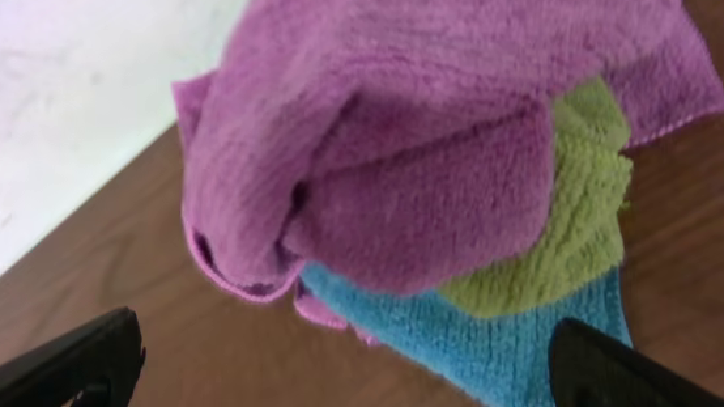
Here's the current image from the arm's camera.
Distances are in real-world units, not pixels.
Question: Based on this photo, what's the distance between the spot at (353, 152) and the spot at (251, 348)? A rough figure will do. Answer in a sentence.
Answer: Between the spot at (353, 152) and the spot at (251, 348), the distance is 149mm.

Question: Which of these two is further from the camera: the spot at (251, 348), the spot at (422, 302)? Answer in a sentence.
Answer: Between the spot at (251, 348) and the spot at (422, 302), the greater distance from the camera belongs to the spot at (251, 348).

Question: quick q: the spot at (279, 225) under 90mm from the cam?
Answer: No

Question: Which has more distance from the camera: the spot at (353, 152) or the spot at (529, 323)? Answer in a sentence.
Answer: Out of the spot at (529, 323) and the spot at (353, 152), the one further from the camera is the spot at (529, 323).

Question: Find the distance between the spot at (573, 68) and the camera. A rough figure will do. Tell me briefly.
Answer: The spot at (573, 68) lies at roughly 117mm from the camera.

